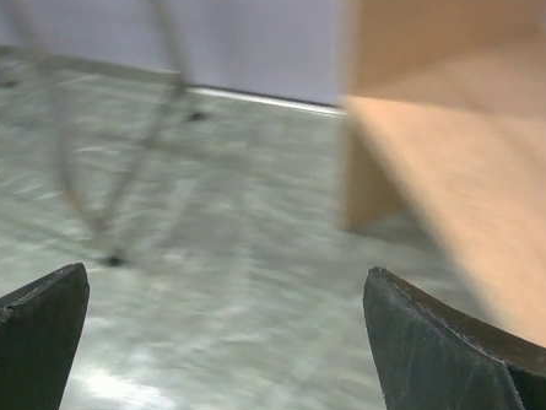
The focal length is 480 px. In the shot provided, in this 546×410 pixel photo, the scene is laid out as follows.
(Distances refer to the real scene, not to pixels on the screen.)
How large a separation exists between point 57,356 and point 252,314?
43.2cm

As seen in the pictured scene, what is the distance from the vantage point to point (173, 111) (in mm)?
766

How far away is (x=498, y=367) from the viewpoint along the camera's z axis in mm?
75

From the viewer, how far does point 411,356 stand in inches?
4.23

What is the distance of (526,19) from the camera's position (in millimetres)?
433

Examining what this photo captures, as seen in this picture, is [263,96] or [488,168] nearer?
[488,168]

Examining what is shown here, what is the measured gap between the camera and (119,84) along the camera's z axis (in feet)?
2.696

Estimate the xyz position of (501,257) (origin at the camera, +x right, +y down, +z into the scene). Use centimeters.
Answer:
(14.8, 3.4, 32.3)

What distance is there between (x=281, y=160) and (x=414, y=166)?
0.322 metres

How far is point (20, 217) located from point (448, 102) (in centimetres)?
57.6

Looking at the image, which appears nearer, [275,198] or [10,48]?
[275,198]

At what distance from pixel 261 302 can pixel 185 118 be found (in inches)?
13.40

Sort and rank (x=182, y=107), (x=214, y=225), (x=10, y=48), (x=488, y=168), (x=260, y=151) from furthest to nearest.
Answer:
(x=10, y=48), (x=182, y=107), (x=260, y=151), (x=214, y=225), (x=488, y=168)

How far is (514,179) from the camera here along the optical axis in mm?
357

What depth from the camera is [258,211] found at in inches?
24.80

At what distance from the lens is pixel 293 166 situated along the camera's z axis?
0.670 m

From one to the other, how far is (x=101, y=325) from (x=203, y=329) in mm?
124

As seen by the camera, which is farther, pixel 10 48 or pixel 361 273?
pixel 10 48

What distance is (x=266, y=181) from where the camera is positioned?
0.659 m

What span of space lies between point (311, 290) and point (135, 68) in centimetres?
51.1

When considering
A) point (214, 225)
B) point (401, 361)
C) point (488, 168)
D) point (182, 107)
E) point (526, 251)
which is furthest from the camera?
point (182, 107)

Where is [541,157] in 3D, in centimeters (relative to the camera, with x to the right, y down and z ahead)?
(19.6, -3.4, 36.7)

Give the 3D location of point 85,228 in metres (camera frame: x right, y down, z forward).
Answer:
(-0.256, 0.033, 0.640)
